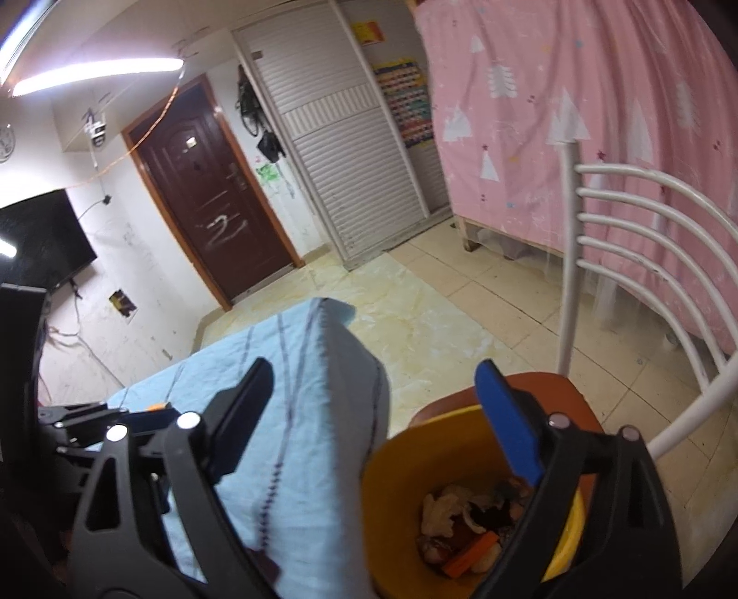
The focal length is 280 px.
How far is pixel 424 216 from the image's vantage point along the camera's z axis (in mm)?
2151

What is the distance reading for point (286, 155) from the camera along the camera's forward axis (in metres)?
1.634

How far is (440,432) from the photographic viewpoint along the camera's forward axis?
0.299m

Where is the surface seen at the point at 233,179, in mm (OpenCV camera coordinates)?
(-1207, -949, 2103)

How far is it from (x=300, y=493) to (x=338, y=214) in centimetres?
188.8

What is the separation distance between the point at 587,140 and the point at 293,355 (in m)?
1.074

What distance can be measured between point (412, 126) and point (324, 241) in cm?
129.1

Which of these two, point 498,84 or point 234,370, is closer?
point 234,370

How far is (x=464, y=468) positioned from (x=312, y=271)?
2.187 metres

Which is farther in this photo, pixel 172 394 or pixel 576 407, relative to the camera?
pixel 576 407

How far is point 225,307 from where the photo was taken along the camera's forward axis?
2.442m

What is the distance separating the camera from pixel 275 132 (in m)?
1.541

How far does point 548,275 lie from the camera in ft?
3.713

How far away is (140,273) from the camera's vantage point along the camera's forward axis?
1.705 meters

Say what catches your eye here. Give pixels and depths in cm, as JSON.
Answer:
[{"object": "orange chair seat", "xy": [544, 392], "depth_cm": 45.3}, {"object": "yellow bin", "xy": [397, 484], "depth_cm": 30.2}, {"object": "shutter cupboard", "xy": [351, 161], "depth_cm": 179.1}, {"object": "dark door", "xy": [217, 208], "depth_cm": 214.9}]

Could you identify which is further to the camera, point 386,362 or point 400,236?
point 400,236

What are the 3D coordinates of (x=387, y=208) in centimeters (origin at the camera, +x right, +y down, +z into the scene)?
(9.7, -60.1, 202.3)

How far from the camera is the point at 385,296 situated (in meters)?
1.693
